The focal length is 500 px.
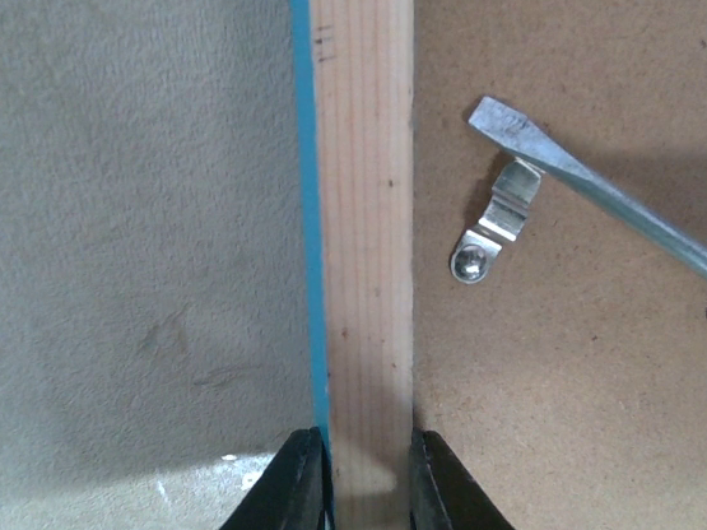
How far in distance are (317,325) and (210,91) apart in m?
0.042

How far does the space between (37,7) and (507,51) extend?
7.4cm

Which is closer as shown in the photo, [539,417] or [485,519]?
[485,519]

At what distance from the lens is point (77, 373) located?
0.291 ft

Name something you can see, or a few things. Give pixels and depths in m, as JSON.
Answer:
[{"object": "small metal clip", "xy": [498, 222], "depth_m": 0.091}]

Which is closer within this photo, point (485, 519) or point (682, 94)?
point (485, 519)

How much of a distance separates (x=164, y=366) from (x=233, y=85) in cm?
5.1

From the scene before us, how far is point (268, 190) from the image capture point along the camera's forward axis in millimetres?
88

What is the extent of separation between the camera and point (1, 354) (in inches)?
3.35

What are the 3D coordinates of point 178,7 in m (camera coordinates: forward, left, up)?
(0.079, 0.027, 0.040)

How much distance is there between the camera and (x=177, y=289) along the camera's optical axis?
8.9 centimetres

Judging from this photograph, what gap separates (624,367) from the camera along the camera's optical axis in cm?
10.3

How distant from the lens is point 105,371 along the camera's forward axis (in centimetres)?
9.0

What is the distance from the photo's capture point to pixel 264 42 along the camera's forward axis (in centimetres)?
8.2

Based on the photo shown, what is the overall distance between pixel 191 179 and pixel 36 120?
2.4cm

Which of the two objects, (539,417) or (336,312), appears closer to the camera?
(336,312)

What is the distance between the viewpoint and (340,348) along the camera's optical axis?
76 millimetres

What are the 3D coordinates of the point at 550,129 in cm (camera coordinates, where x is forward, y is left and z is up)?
(8.9, -3.5, 2.4)
